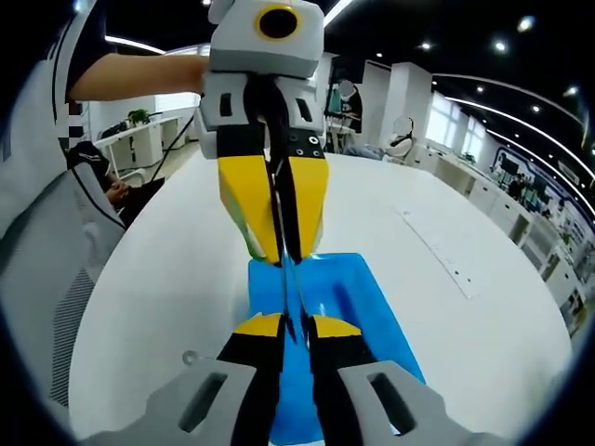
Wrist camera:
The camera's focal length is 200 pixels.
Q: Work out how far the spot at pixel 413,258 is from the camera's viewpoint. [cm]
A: 29.6
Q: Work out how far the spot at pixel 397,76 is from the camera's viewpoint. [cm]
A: 281.2
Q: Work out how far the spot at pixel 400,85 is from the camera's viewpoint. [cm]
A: 282.3
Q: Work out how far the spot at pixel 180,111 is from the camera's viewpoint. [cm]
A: 311.4
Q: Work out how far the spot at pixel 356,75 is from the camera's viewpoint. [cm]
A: 133.2
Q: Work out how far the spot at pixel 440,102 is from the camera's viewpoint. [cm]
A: 321.2
